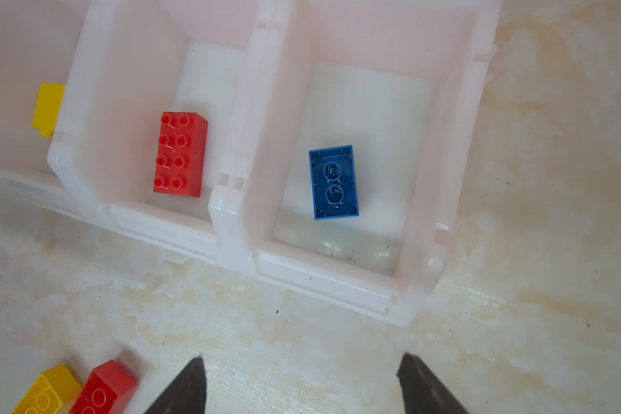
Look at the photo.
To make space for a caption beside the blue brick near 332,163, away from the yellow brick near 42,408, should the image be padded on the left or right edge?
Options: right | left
right
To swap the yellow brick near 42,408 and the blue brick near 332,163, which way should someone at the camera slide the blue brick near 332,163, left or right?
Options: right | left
left
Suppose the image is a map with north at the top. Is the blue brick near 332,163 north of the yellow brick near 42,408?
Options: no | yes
yes
